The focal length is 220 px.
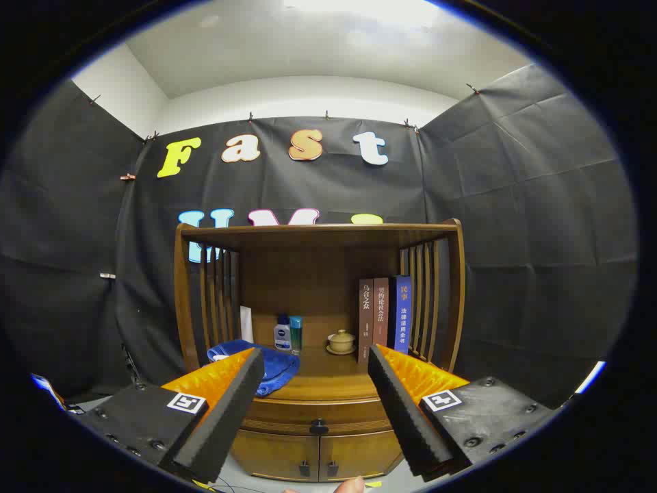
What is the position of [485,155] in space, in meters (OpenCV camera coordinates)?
(0.764, -0.511, 0.796)

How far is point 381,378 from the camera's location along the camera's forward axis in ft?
0.342

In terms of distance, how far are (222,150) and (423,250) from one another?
4.101 ft

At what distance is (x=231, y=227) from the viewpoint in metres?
0.393

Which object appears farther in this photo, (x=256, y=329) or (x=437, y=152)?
(x=437, y=152)

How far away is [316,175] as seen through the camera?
1153mm

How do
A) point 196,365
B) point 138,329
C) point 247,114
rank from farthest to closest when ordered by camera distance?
1. point 247,114
2. point 138,329
3. point 196,365

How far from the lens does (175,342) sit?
985 millimetres

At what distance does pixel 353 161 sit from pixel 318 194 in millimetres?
315

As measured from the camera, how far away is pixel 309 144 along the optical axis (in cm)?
117.3

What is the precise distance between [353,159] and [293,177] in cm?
36.2

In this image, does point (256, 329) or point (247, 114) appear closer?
point (256, 329)

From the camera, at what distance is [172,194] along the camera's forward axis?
1.064 meters

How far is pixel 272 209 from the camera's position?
43.63 inches

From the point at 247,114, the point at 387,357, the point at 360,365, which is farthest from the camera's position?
the point at 247,114

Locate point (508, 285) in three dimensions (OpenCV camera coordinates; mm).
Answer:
(748, 170, 691)

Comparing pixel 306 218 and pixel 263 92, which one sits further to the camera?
pixel 263 92

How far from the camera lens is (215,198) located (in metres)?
1.090

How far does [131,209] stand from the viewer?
100.2cm

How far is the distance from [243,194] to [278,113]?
744mm

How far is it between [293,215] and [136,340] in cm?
134.8

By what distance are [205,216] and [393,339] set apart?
110.2 centimetres

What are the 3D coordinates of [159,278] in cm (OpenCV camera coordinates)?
(-96.5, 19.8, 100.2)
